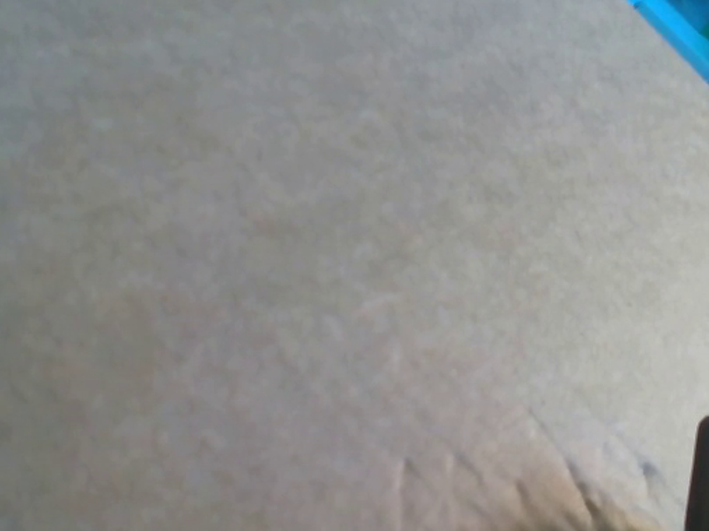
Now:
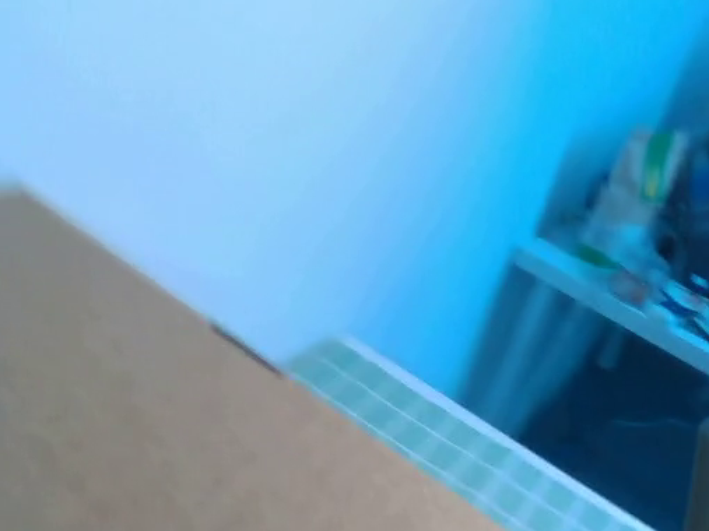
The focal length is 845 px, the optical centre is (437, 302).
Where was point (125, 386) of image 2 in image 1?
out of view
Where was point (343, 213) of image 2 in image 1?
out of view
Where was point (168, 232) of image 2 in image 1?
out of view
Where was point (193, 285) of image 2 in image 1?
out of view
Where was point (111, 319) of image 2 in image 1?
out of view
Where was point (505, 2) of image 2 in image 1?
out of view
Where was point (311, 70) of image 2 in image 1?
out of view
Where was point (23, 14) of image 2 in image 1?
out of view
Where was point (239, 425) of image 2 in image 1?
out of view
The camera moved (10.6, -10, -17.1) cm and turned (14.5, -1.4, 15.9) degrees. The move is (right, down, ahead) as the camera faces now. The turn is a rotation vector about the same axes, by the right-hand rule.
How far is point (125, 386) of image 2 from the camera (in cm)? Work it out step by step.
Match in image 1: out of view, so can't triangulate
Depth: about 36.1 cm
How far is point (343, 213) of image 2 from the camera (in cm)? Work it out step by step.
Match in image 1: out of view, so can't triangulate
Depth: about 76.0 cm
